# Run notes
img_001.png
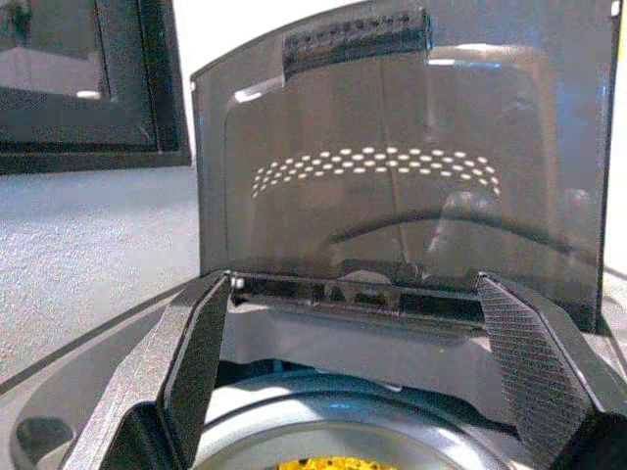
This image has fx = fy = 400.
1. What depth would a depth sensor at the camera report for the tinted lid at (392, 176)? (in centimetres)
38.9
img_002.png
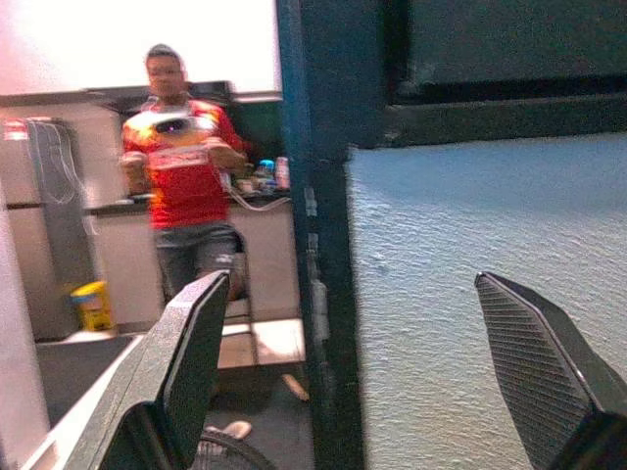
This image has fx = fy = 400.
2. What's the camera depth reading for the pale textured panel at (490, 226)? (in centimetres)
25.5
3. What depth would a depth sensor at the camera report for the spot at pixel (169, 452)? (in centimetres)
7.2
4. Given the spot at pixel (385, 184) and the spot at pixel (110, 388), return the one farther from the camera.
spot at pixel (385, 184)
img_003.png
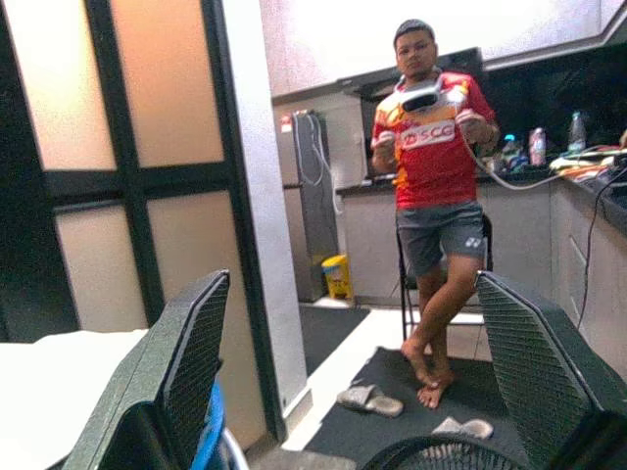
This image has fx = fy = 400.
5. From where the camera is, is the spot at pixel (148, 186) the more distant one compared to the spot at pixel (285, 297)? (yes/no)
no
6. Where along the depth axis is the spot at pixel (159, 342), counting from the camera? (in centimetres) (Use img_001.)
7.9
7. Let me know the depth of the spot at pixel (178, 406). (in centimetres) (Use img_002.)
7.3
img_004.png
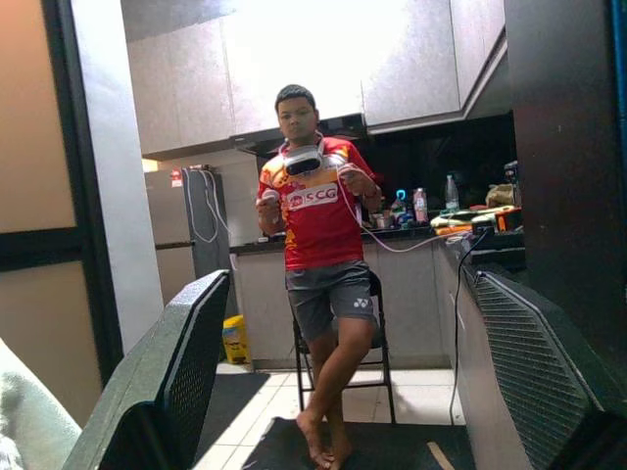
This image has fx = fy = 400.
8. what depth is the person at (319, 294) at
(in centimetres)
137.8
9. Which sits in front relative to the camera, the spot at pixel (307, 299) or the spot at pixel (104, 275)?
spot at pixel (104, 275)
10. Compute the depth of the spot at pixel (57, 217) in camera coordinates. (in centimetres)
94.8
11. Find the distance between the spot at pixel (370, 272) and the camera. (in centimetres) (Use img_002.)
26.4
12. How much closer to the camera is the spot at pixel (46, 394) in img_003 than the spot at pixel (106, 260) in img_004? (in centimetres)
72.1
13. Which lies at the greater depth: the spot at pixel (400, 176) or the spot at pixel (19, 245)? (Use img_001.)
spot at pixel (19, 245)
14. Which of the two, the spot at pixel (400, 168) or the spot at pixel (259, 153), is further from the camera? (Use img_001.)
spot at pixel (259, 153)
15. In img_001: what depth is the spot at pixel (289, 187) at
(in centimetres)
44.1
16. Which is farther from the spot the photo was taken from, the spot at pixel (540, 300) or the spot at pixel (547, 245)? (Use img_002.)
spot at pixel (547, 245)
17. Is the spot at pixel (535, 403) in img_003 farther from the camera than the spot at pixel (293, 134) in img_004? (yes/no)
no
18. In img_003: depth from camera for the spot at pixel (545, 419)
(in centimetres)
7.9
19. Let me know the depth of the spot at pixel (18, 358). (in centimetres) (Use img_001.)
45.6
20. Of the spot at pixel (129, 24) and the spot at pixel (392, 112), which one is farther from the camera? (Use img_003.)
spot at pixel (392, 112)
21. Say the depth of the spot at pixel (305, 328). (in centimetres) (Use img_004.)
140.1
